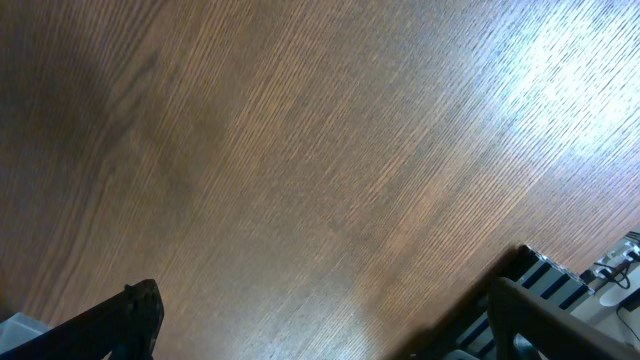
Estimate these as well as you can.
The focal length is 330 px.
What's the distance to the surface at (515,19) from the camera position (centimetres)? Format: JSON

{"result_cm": 20.9}

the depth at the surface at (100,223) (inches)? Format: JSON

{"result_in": 11.0}

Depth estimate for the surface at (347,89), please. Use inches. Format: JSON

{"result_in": 9.1}

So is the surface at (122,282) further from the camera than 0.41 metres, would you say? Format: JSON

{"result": false}

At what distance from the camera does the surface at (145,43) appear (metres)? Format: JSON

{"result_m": 0.225}

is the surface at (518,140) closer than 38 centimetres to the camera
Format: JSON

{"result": true}

